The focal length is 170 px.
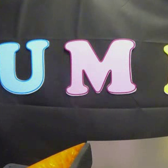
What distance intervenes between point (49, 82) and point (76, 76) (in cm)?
14.2

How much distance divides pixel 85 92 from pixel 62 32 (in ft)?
1.203

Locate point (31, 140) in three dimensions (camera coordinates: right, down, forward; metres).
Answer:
(-0.318, 0.358, 0.912)

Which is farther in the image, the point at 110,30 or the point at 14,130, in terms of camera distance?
the point at 14,130

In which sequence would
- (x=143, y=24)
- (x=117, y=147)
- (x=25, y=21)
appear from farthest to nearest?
(x=25, y=21)
(x=143, y=24)
(x=117, y=147)

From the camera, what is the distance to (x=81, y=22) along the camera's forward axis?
33.40 inches

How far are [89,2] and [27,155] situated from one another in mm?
1037

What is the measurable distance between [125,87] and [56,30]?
489mm

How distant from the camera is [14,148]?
3.059 ft

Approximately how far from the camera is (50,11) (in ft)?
2.827

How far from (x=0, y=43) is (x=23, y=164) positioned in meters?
0.808

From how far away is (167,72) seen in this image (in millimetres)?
813

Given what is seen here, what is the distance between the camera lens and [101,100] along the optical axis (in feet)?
2.838

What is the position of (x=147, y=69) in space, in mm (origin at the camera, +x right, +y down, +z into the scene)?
(318, -81, 826)

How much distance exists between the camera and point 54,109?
34.91 inches

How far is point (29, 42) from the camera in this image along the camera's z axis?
88.4 cm

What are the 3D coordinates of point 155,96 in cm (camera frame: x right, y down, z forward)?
(35.9, 7.6, 83.0)

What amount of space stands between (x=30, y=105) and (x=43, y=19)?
20.46 inches

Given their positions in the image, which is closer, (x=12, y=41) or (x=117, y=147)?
(x=117, y=147)

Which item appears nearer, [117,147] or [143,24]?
[117,147]

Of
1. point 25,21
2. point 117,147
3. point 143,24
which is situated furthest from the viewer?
point 25,21

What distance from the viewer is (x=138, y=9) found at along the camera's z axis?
0.808 metres

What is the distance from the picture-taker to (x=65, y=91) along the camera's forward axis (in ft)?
2.886
